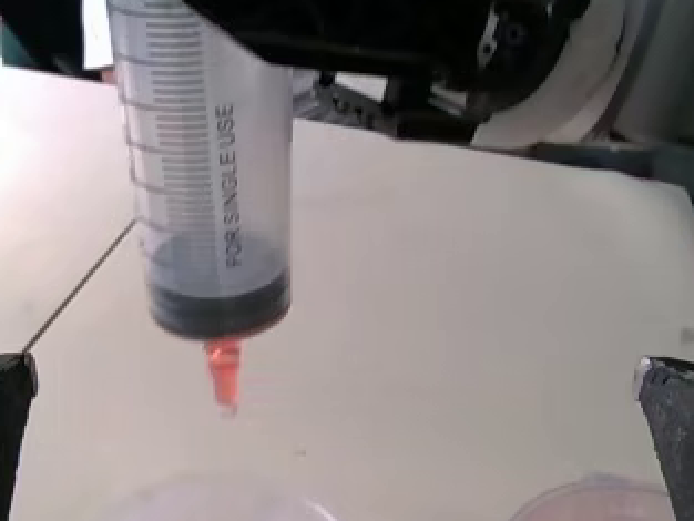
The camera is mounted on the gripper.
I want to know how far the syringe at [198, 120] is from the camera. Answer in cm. 20.2
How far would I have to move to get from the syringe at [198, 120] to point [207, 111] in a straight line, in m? 0.003
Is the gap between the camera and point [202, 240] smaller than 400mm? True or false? True.
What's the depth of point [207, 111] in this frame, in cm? 20.1
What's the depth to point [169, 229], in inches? 8.6
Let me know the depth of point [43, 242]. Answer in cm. 54.2
